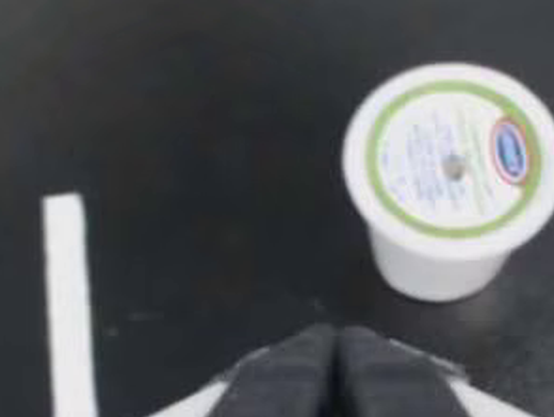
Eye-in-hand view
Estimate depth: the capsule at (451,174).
Somewhere near 274 mm.
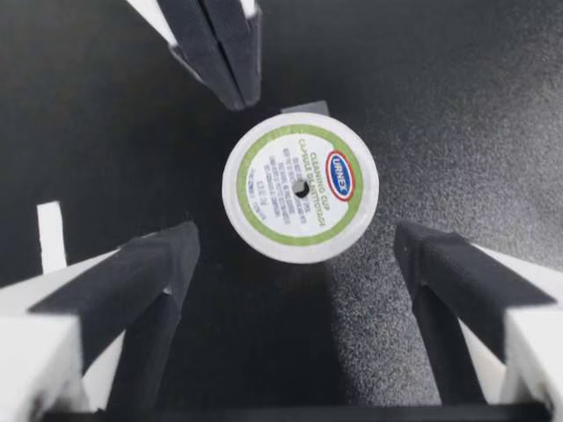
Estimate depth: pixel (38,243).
Somewhere near 215 mm.
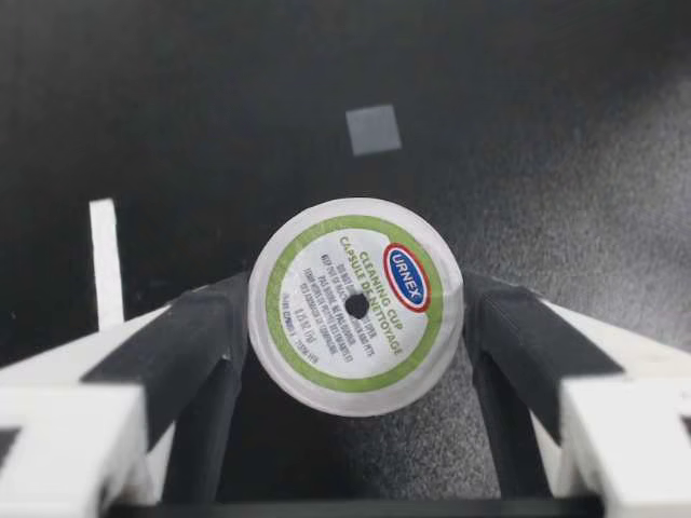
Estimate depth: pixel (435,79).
Somewhere near 273 mm.
